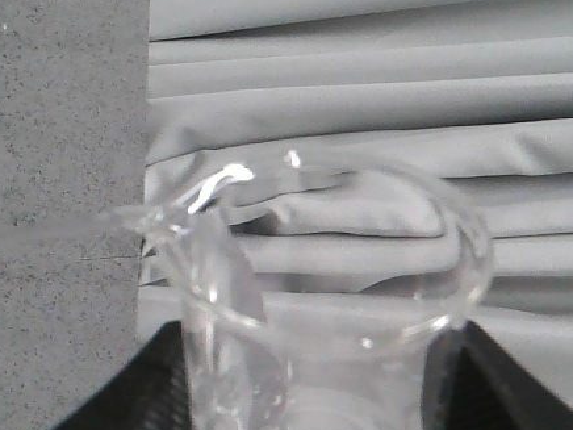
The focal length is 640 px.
| shallower of point (392, 75) and point (250, 364) | point (250, 364) |
| point (521, 383) depth (from camera) | 0.090 m |
| closest between point (62, 376) and point (372, 397) | point (372, 397) |
| estimated depth of point (88, 113) | 0.525 m |
| viewer distance to point (410, 133) | 0.545 m |
